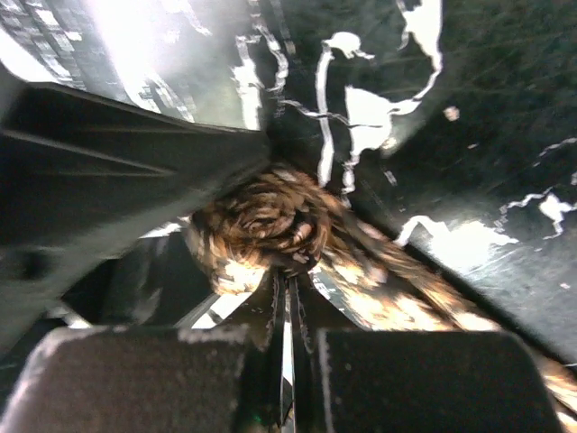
In three-dimensional space, how far apart are the point at (426, 314) and the point at (433, 256) in inches?
Answer: About 1.2 inches
In three-dimensional space, how far apart are the point at (494, 129) and the point at (346, 282) in inches?
Answer: About 4.0 inches
In three-dimensional space, how far apart are the point at (334, 195) and the point at (134, 171) in inches?
Answer: About 2.6 inches
So how far away from us is the point at (334, 195) in this picture in inches?
Answer: About 5.0 inches
